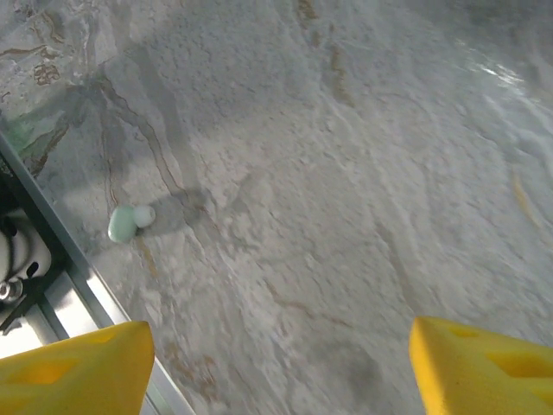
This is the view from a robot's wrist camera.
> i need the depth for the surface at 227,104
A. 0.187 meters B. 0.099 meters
A
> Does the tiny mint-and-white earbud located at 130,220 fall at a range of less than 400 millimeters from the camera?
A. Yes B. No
A
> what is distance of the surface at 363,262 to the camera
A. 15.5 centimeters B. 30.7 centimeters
A
